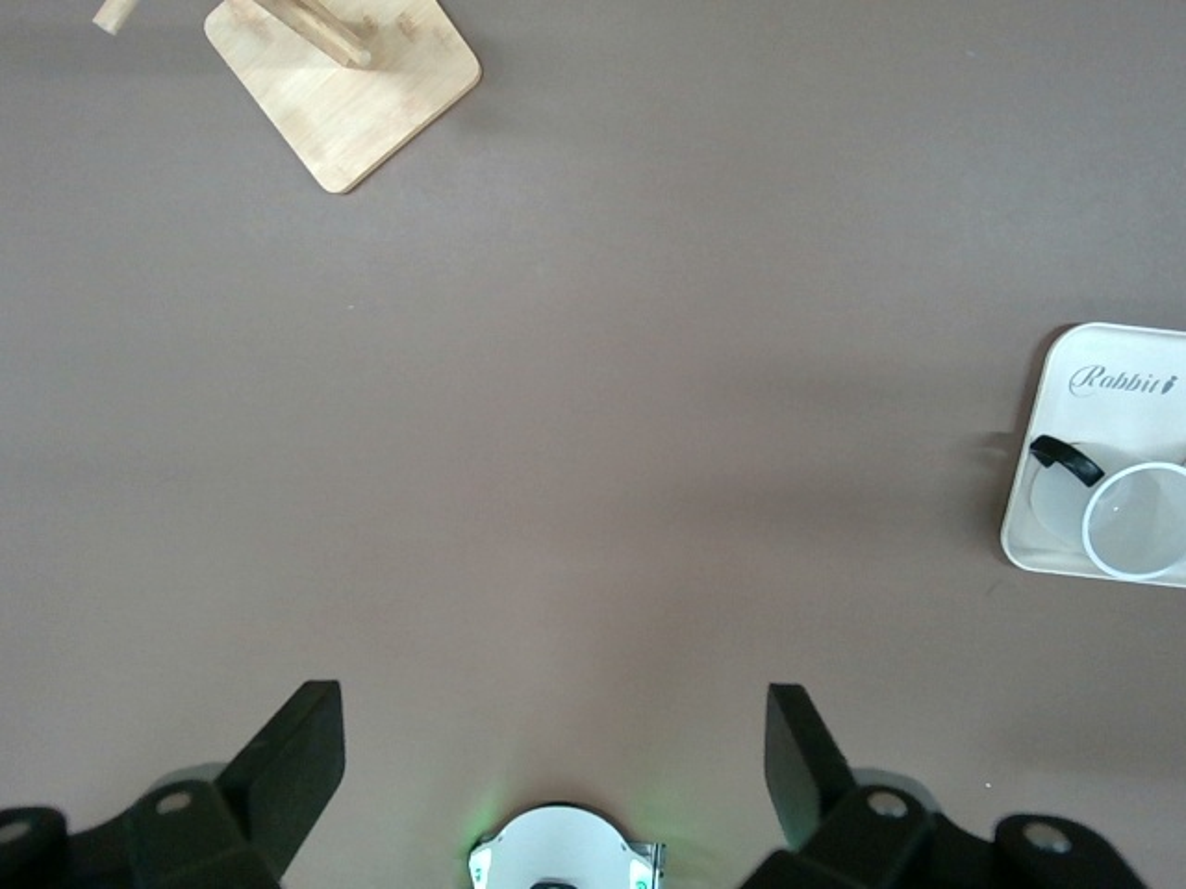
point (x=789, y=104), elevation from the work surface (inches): 0.0
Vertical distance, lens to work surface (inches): 24.3
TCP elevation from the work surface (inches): 18.6
